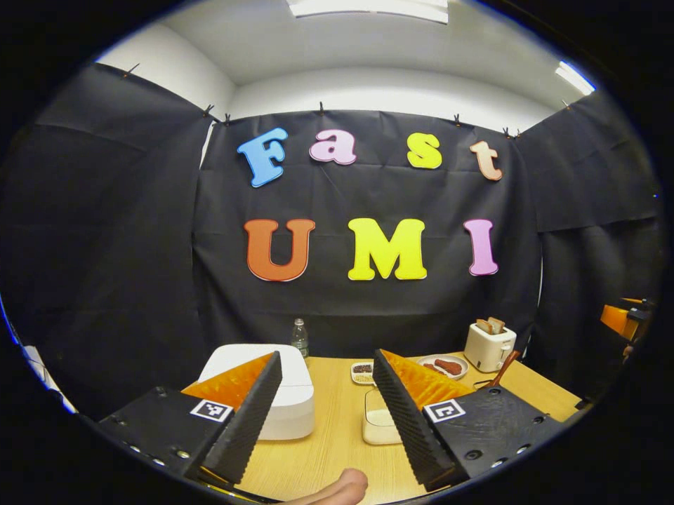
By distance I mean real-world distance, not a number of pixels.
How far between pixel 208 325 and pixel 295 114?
1.258 meters

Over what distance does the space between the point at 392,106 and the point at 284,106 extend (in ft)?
1.925

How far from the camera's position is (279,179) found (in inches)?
36.36

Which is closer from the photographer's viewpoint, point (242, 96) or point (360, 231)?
point (360, 231)

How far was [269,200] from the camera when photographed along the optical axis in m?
0.921

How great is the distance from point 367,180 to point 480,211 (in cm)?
53.0

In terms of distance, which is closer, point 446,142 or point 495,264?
point 495,264

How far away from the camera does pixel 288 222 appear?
91.0 centimetres

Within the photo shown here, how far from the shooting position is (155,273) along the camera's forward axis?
2.172ft

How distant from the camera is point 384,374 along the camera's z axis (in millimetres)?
109

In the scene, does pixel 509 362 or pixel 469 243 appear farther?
pixel 469 243

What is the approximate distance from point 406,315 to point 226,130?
4.443 feet

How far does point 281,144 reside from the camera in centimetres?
92.9

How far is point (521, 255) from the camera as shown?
756 mm

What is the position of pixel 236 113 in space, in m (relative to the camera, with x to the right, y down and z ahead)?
(-0.599, -0.954, 0.998)

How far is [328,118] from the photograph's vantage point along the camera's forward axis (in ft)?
3.053

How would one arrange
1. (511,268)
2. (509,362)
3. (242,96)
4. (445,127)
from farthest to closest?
(242,96) → (445,127) → (511,268) → (509,362)

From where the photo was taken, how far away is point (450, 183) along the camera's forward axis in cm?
87.3

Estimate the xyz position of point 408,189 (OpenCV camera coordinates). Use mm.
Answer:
(305, -310, 891)

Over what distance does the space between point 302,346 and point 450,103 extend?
1548 mm

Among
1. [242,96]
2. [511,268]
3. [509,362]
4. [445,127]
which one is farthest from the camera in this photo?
[242,96]

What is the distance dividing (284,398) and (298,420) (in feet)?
0.208

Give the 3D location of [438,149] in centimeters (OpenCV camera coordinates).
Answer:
(48.3, -55.9, 88.7)
